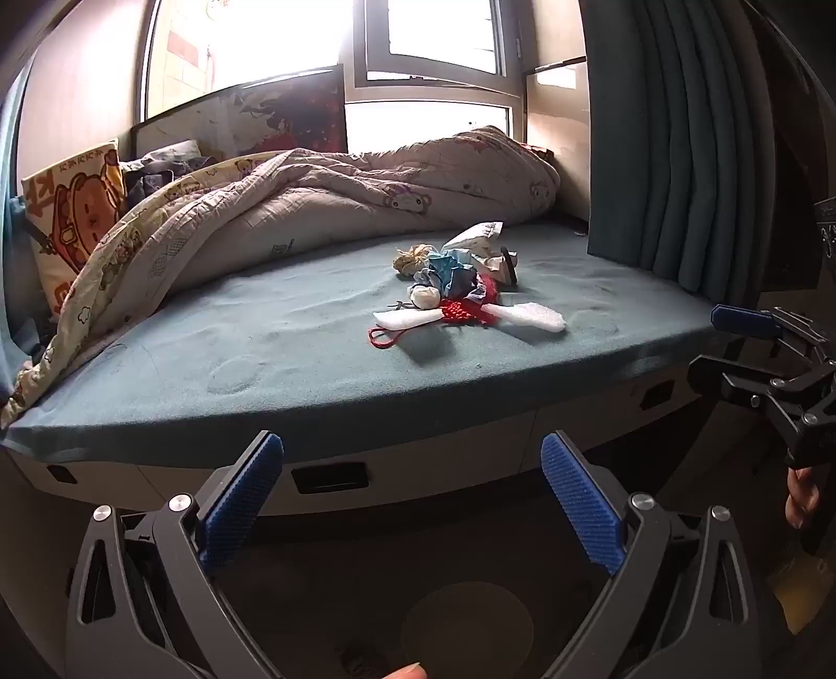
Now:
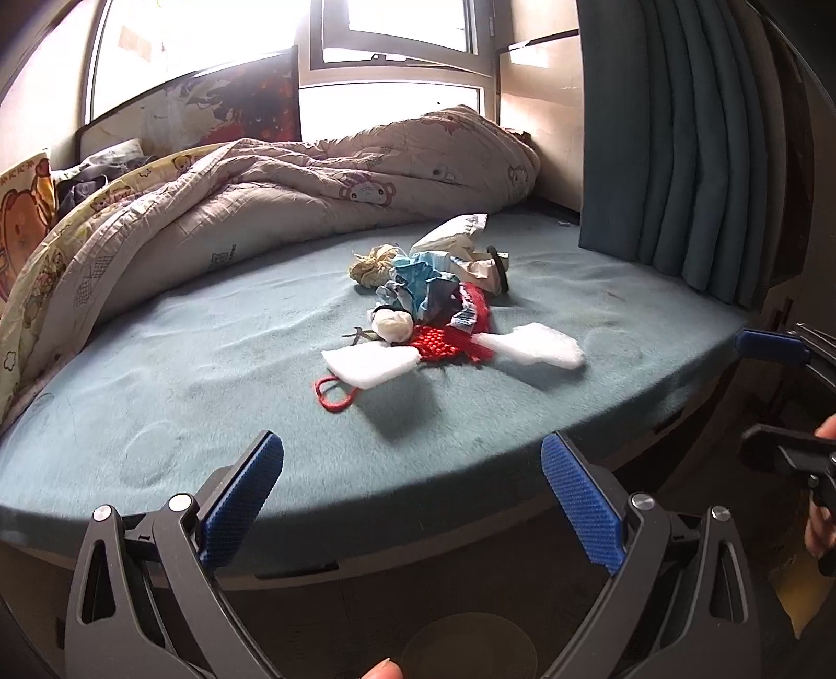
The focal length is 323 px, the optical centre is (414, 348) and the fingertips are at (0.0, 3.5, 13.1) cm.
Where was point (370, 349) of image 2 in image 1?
[408, 311]
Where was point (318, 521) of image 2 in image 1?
[367, 408]
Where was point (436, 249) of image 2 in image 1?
[461, 248]
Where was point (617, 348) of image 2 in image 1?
[597, 324]
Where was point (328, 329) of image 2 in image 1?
[377, 301]
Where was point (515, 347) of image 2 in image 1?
[512, 313]
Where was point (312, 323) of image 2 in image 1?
[364, 297]
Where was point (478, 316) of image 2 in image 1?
[487, 293]
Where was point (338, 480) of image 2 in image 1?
[383, 382]
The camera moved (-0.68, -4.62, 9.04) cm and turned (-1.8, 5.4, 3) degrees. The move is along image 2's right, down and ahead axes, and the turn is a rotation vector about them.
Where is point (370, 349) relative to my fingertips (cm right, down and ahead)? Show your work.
In image 1: (408, 311)
Lens distortion: small
Without the rotation = (408, 311) rotated by (1.8, -5.4, -3) degrees = (375, 302)
Shift in y = 302 - 349 = -47 px
Pixels from centre = 302 - 348 = -46 px
Depth = (focal length · move down - pixels from centre · move ahead) / shift = (323 · (-4.62) - (-46) · 9.04) / (-47) = (-1492.26 - (-415.84)) / (-47) = -1076.42 / (-47) = 22.9 cm
Right of the camera = (x - centre x) · depth / focal length = (370 - 414) · 22.9 / 323 = -3.1 cm
Down from the camera = (y - centre y) · depth / focal length = (349 - 348) · 22.9 / 323 = 0.1 cm
Offset = (right, down, depth) - fingertips = (-3.1, 0.1, 22.9) - (0.0, 3.5, 13.1) = (-3.1, -3.4, 9.8) cm
Between the fingers? no
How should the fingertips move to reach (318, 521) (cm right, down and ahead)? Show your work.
In image 1: (367, 408)
Lens distortion: too large to triangulate
Estimated depth ≈ 14.0 cm
Right of the camera ≈ -4.8 cm
Down from the camera ≈ 8.7 cm
Offset = (right, down, depth) - fingertips = (-4.8, 8.7, 14.0) - (0.0, 3.5, 13.1) = (-4.8, 5.2, 0.9) cm
Between the fingers? no
